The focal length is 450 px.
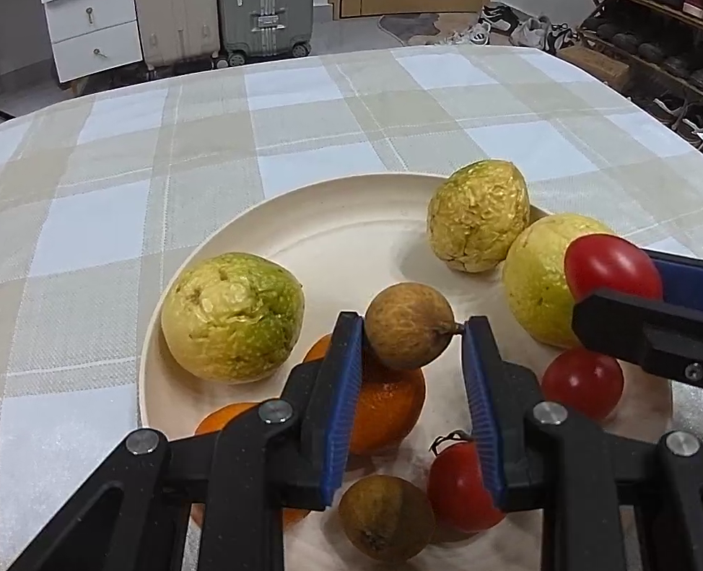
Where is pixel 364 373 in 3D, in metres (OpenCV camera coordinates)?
(0.004, 0.026, 0.131)

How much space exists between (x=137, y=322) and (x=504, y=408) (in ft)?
0.54

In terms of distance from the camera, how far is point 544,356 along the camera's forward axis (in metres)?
0.17

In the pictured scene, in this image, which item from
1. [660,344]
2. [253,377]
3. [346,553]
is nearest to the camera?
[660,344]

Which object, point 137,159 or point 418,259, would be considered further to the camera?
point 137,159

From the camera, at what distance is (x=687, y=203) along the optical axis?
246 mm

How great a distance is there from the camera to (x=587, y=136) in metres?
0.30

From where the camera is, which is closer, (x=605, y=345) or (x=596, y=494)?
(x=596, y=494)

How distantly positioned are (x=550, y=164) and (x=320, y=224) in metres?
0.17

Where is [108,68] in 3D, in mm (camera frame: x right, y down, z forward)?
(-900, -716, 1273)

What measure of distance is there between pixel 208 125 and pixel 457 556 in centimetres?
30.6

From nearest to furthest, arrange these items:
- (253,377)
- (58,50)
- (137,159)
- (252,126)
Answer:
(253,377), (137,159), (252,126), (58,50)

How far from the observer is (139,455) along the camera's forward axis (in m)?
0.07

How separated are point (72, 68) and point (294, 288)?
162.9cm

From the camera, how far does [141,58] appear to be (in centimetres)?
129.8

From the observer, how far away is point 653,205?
24.3 cm

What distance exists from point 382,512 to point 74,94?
1766 mm

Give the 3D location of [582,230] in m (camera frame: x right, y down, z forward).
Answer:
(0.084, -0.018, 0.147)

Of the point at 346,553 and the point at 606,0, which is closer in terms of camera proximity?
the point at 346,553

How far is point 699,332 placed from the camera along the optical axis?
0.08 metres

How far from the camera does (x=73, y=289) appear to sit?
19.8 cm

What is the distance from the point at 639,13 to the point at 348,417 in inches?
69.64

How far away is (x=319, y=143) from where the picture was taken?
0.942 feet
